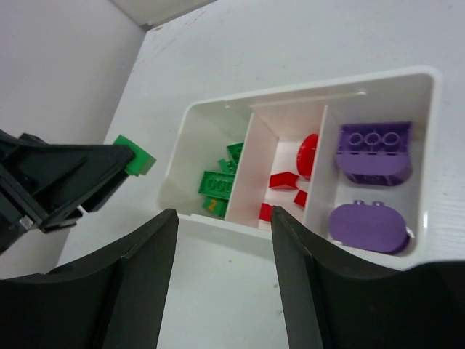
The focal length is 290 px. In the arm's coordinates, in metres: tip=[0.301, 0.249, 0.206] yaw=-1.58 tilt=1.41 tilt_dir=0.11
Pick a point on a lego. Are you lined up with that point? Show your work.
Lego: pixel (285, 181)
Where the gripper would land, going straight down: (339, 266)
Offset right in the image ≈ -0.035 m
Offset up in the image ≈ 0.092 m
Image right, in the arm's axes = (cos(yaw), sin(yaw)) = (cos(-1.58), sin(-1.58)) = (-0.009, -1.000)
Image up, in the arm's axes = (-sin(yaw), cos(yaw)) = (1.000, -0.009)
Move = offset right · image right + offset up · image up = -0.035 · (-0.009, -1.000) + 0.092 · (1.000, -0.009) = (0.092, 0.034) m
Target = tip + move = (0.301, 0.249) + (0.092, 0.034) = (0.393, 0.283) m
Length of the move = √(0.092² + 0.034²) = 0.098 m
Lined up (within 0.02 m)? 0.098 ≥ 0.02, so no
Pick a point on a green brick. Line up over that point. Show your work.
Green brick: pixel (216, 183)
Where the gripper would land, going straight down: (339, 266)
Offset right in the image ≈ -0.120 m
Offset up in the image ≈ 0.109 m
Image right, in the arm's axes = (cos(yaw), sin(yaw)) = (cos(-1.58), sin(-1.58)) = (-0.009, -1.000)
Image up, in the arm's axes = (-sin(yaw), cos(yaw)) = (1.000, -0.009)
Move = offset right · image right + offset up · image up = -0.120 · (-0.009, -1.000) + 0.109 · (1.000, -0.009) = (0.110, 0.119) m
Target = tip + move = (0.301, 0.249) + (0.110, 0.119) = (0.411, 0.368) m
Length of the move = √(0.110² + 0.119²) = 0.162 m
Lined up before moving (within 0.02 m)? 0.162 ≥ 0.02, so no
